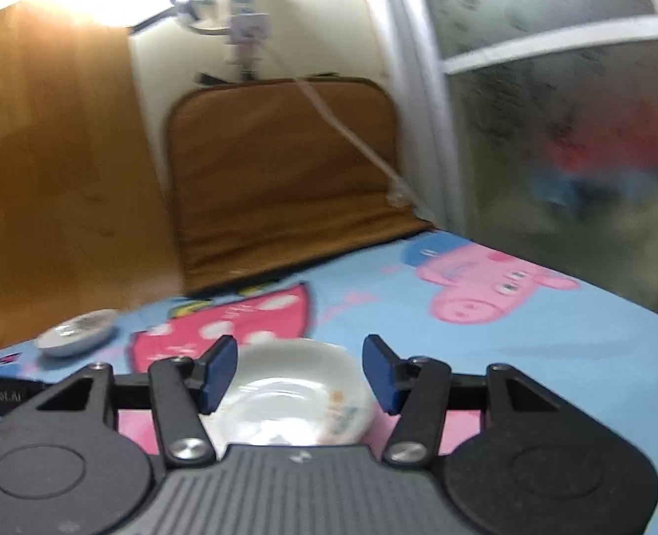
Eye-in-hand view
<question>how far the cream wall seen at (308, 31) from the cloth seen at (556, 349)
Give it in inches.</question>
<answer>22.6 in</answer>
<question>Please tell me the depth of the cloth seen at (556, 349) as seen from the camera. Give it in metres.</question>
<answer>0.210 m</answer>
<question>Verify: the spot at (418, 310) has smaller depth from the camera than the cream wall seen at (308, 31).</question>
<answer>yes</answer>
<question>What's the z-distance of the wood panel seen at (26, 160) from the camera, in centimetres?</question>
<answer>40.5 cm</answer>
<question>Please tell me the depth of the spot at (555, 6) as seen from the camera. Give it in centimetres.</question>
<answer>29.3 cm</answer>
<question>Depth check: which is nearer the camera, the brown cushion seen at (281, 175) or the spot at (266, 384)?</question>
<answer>the spot at (266, 384)</answer>
